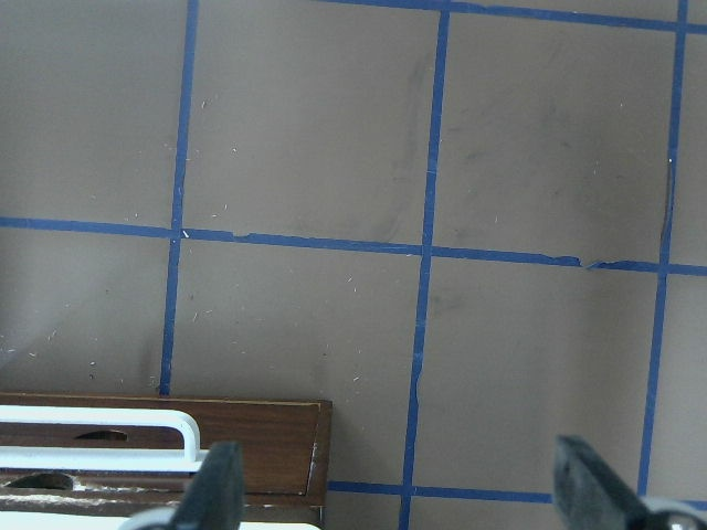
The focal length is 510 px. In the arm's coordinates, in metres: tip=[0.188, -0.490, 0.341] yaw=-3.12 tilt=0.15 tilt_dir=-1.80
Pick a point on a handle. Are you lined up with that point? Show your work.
Handle: at (13, 457)
Going straight down, the gripper lands at: (359, 339)
Offset right in the picture ≈ -0.255 m
Offset up in the picture ≈ -0.068 m
Picture right, in the arm's axes = (cos(yaw), sin(yaw)) = (cos(-3.12), sin(-3.12)) = (-1.000, -0.022)
Picture up, in the arm's axes = (-sin(yaw), cos(yaw)) = (0.022, -1.000)
Move = offset right · picture right + offset up · picture up = -0.255 · (-1.000, -0.022) + (-0.068) · (0.022, -1.000) = (0.254, 0.074) m
New position = tip + move = (0.188, -0.490) + (0.254, 0.074) = (0.442, -0.416) m
Distance to move = √(0.254² + 0.074²) = 0.265 m
Lined up (within 0.02 m)? 0.265 ≥ 0.02, so no
